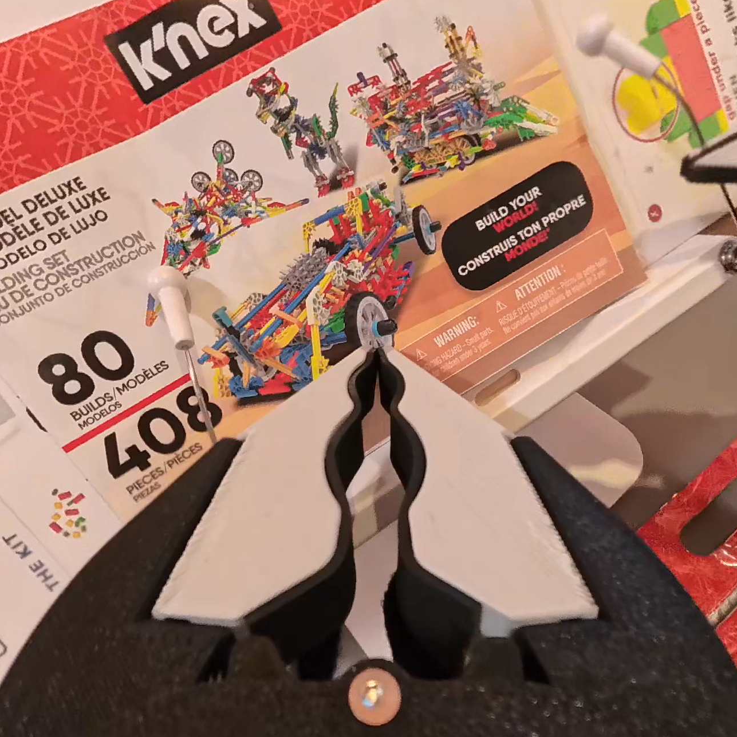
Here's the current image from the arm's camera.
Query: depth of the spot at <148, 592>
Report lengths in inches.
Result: The spot at <148, 592> is at a depth of 2.6 inches.
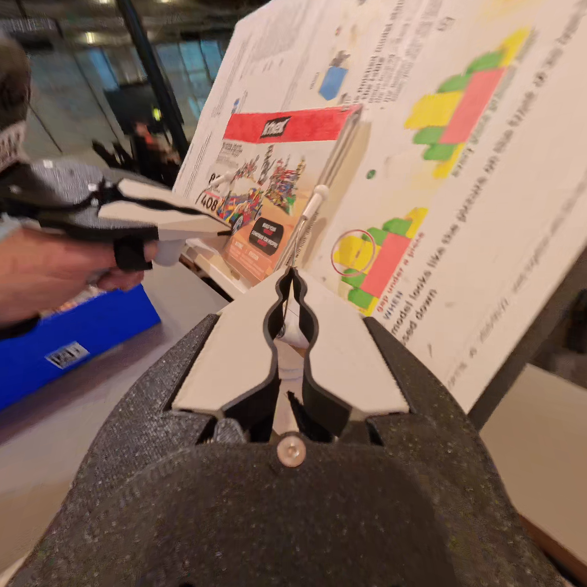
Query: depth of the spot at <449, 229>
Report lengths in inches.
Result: The spot at <449, 229> is at a depth of 4.8 inches.
